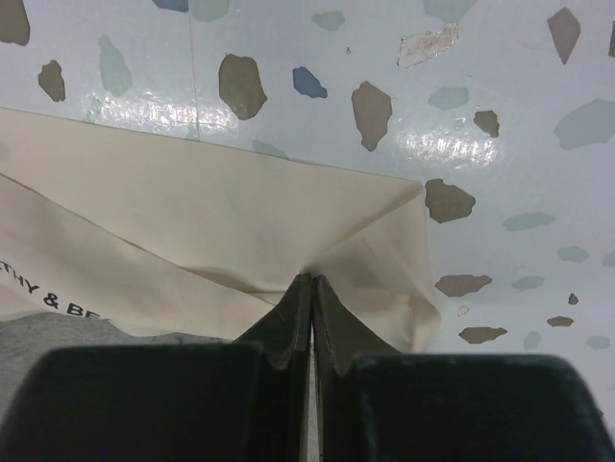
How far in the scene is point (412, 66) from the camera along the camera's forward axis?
0.108 m

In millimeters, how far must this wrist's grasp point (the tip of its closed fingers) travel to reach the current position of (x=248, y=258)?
27

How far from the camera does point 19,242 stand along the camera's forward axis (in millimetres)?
137

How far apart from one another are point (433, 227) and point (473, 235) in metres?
0.015

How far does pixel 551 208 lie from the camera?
12.9cm

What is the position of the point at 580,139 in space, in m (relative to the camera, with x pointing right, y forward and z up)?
(0.082, 0.116, 0.030)

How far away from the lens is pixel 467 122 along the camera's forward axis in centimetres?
11.5

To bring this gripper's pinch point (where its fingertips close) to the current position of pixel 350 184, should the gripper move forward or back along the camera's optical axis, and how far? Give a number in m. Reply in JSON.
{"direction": "back", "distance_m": 0.020}

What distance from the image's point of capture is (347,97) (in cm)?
11.4

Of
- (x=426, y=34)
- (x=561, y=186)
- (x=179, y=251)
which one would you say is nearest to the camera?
(x=426, y=34)

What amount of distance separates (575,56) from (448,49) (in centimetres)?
3.5

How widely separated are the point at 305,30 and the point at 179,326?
117 millimetres

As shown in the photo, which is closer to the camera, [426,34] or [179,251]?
[426,34]

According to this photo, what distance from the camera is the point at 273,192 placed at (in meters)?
0.133

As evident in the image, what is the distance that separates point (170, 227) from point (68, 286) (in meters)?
0.043

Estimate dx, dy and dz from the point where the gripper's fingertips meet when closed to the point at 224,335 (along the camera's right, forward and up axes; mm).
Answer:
(-37, 10, -24)

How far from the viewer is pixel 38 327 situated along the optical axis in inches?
7.14

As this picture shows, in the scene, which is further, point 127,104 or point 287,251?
point 287,251

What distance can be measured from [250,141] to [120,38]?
47 millimetres

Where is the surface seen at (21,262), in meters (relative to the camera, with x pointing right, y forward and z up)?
(-0.108, 0.137, -0.009)

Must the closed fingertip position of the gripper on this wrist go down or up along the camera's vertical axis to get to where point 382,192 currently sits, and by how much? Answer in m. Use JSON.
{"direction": "up", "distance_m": 0.033}

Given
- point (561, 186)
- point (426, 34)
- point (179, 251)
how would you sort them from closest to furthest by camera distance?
point (426, 34)
point (561, 186)
point (179, 251)

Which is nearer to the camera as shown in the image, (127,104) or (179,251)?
(127,104)

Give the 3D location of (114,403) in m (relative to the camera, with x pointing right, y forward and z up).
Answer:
(-0.017, 0.031, -0.014)

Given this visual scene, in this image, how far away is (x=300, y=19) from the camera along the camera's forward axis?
0.104m

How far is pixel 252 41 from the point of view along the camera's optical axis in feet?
0.353
